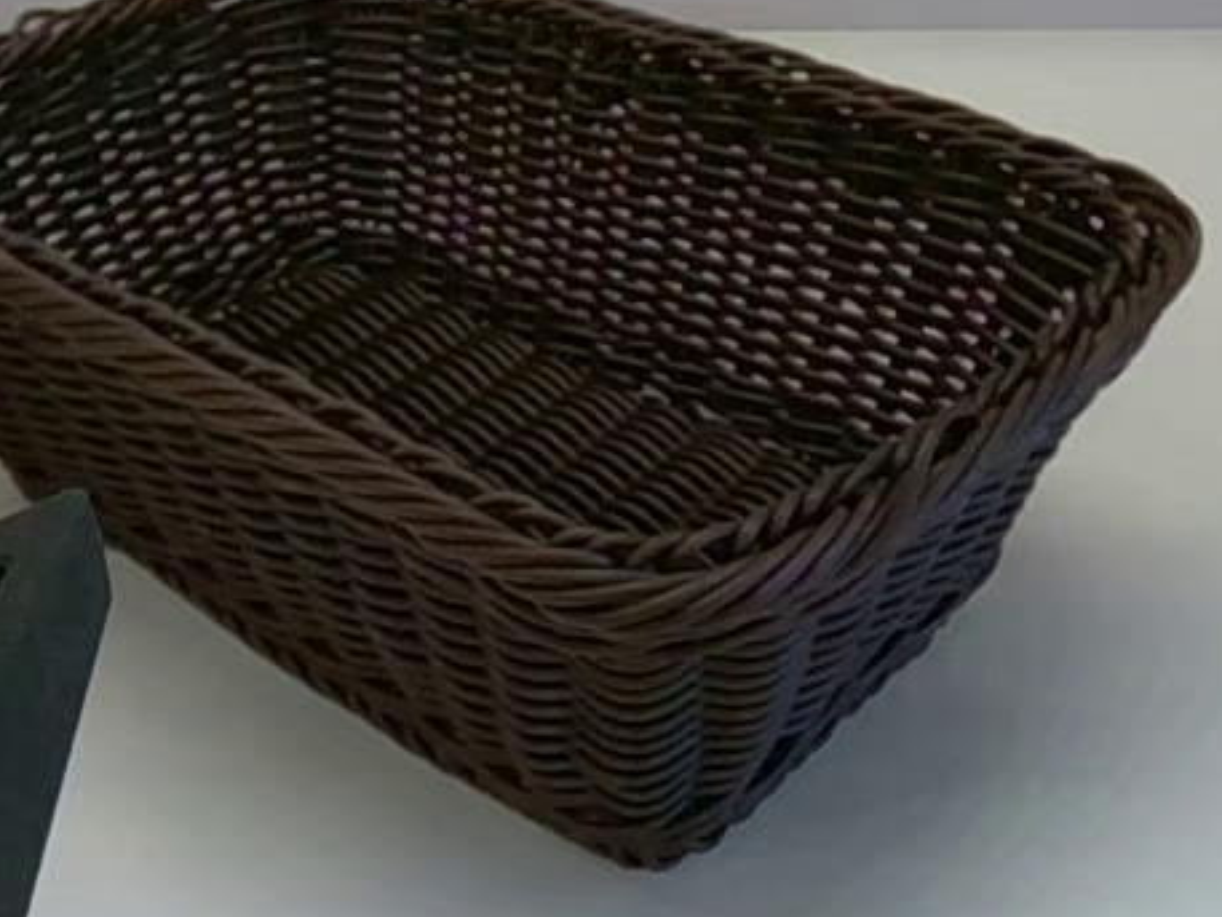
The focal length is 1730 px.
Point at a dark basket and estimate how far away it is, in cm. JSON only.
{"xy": [544, 332], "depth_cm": 51.1}
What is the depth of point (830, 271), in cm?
44.1
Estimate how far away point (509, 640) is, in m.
0.321
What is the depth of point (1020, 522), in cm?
44.5
